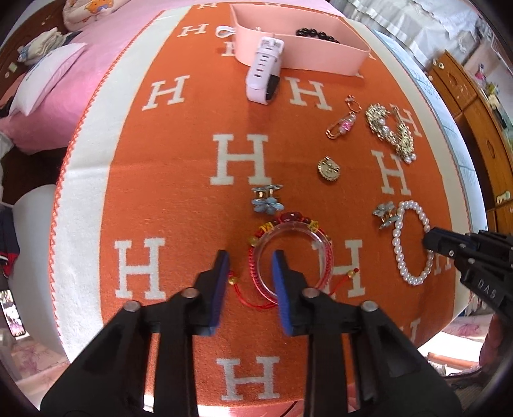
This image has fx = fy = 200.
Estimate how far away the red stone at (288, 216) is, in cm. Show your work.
Actual size: about 1.7 cm
Edges: (279, 217), (302, 215)
Apparent size = sqrt((302 - 279)^2 + (217 - 215)^2) = 23 px
Depth = focal length * actual size / apparent size = 200 * 1.7 / 23 = 14.8 cm
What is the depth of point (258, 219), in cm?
14.5
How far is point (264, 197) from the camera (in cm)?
14.2
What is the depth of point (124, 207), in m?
0.140
